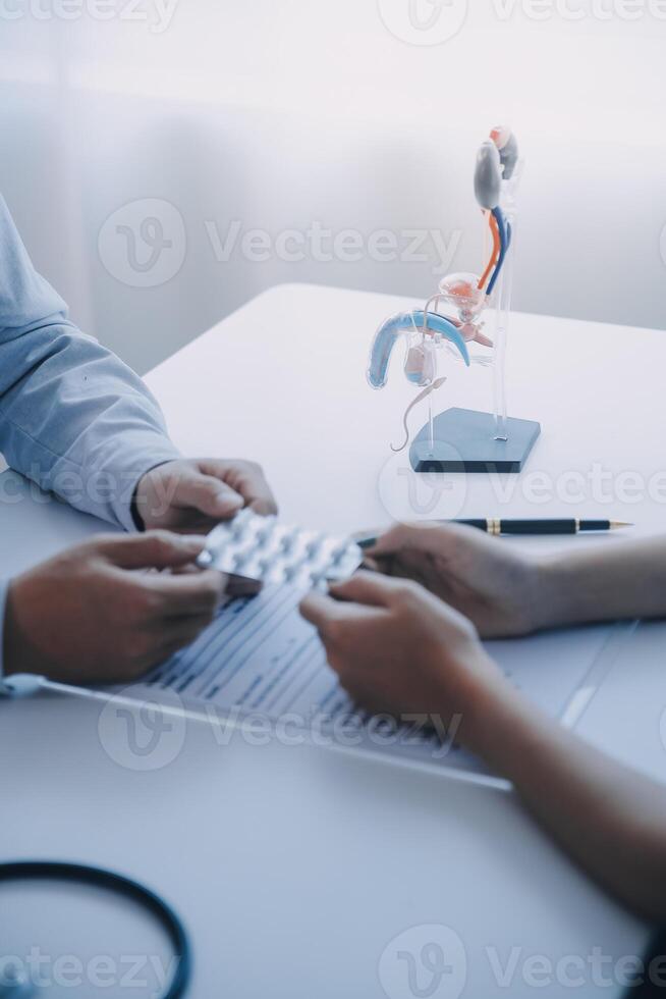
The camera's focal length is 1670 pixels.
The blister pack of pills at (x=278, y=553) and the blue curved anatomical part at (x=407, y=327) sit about 177mm from each other.
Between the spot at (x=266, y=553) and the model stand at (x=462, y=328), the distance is 205mm.
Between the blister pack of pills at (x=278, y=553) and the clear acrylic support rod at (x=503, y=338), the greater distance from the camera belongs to the clear acrylic support rod.
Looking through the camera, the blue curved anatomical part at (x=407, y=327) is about 881mm away.
